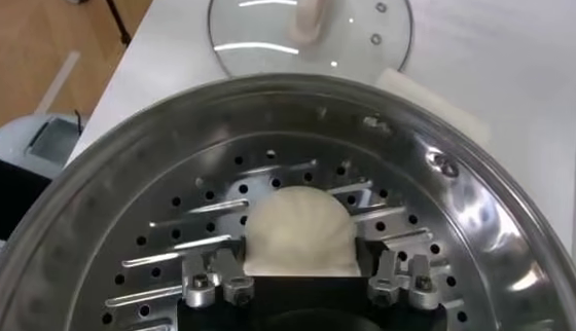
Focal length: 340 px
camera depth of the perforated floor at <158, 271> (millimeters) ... 237
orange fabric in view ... False
